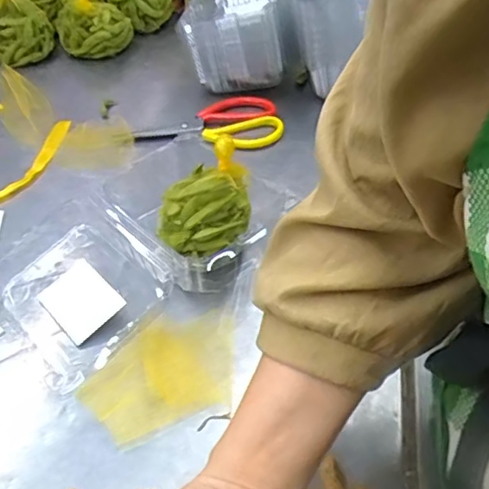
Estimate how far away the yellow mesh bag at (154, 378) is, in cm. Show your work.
Opposite edges: (77, 396), (232, 331)
Actual span across the line of sight ≈ 15.0 cm
Span in the image = √((232 - 77)² + (396 - 331)²) = 168 px
Focal length ≈ 560 px
Depth = focal length · actual span / span in the image = 560 · 15.0 / 168 = 50.0 cm
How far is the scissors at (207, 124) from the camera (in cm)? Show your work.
Opposite edges: (132, 132), (284, 132)
Actual span across the line of sight ≈ 20.8 cm
Span in the image = 284 - 132 = 152 px
Depth = focal length · actual span / span in the image = 560 · 20.8 / 152 = 76.6 cm
